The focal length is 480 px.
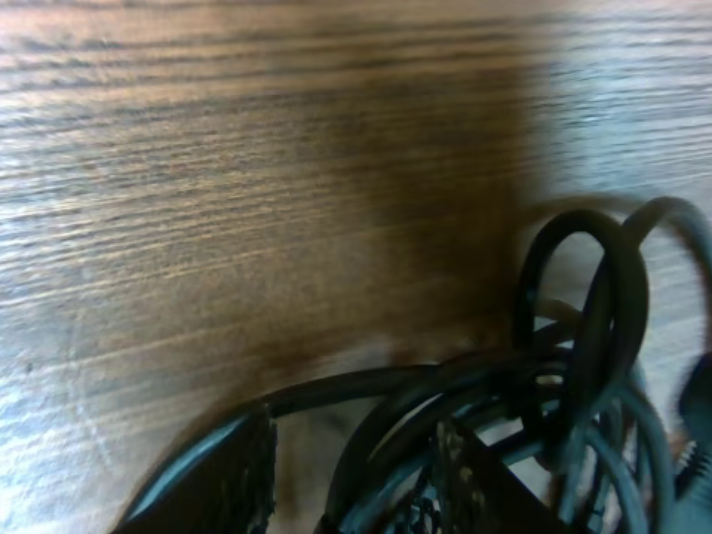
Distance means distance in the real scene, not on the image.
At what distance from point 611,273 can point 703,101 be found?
0.070 meters

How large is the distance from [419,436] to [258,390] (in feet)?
0.127

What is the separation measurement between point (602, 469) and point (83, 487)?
13.9cm

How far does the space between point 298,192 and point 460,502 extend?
6.5 cm

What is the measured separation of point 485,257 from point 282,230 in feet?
0.172

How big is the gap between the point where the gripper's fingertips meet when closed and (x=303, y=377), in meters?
0.023

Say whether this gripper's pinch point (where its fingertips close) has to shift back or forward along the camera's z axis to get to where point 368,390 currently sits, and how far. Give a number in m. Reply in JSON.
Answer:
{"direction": "forward", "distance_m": 0.020}

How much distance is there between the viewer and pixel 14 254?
8.5cm

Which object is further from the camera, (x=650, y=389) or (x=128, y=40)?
(x=650, y=389)

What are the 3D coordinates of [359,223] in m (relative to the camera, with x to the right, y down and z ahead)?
(0.001, -0.010, 0.107)

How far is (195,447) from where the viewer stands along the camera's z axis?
0.108m

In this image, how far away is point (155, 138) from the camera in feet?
0.289

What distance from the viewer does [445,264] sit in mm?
117

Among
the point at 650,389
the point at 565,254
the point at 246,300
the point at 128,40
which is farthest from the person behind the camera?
the point at 650,389

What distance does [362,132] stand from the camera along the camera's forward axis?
0.101 metres

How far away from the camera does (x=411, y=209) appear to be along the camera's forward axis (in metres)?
0.110

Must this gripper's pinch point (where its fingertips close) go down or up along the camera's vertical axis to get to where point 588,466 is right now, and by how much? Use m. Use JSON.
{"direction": "down", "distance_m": 0.028}

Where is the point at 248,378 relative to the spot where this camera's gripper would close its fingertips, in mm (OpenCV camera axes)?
(-24, -9, 13)

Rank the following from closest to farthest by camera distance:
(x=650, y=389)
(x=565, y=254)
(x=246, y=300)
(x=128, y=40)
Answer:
(x=128, y=40) < (x=246, y=300) < (x=565, y=254) < (x=650, y=389)

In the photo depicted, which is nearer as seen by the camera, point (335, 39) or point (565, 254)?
point (335, 39)

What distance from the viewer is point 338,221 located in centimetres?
10.5

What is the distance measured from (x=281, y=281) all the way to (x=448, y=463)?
50 millimetres

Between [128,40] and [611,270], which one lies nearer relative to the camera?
[128,40]

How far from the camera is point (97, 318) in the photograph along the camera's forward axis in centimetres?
9.3

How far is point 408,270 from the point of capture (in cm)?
11.4

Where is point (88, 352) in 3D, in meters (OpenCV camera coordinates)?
(-0.053, 0.017, 0.094)

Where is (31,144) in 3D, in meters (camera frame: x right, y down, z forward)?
(-0.055, -0.021, 0.082)
